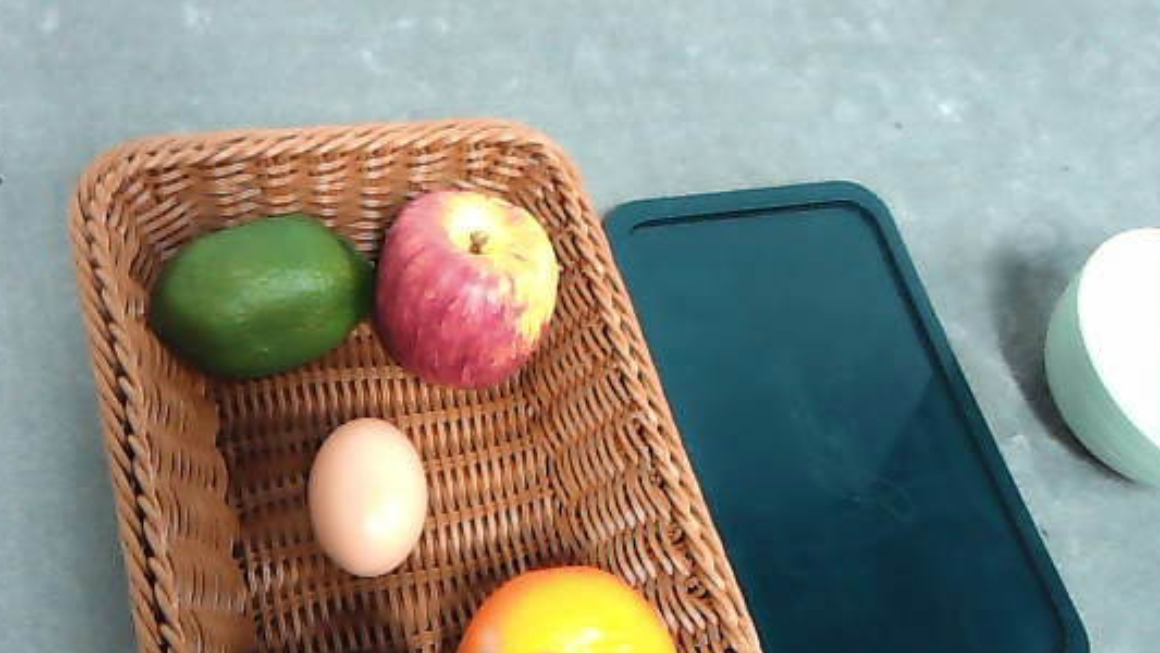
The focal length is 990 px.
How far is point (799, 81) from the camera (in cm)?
56.0
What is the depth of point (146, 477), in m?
0.32
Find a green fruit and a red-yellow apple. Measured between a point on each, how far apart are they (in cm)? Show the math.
Green fruit: pixel (264, 294), depth ≈ 35.7 cm
Red-yellow apple: pixel (466, 266), depth ≈ 35.9 cm
Difference in the image plane ≈ 7.4 cm
Depth difference = 35.9 - 35.7 = 0.2 cm
Total distance = √(difference in the image plane² + depth difference²) = √(7.4² + 0.2²) = 7.4 cm
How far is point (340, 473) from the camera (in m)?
0.35
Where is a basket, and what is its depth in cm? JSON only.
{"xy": [560, 464], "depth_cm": 40.9}
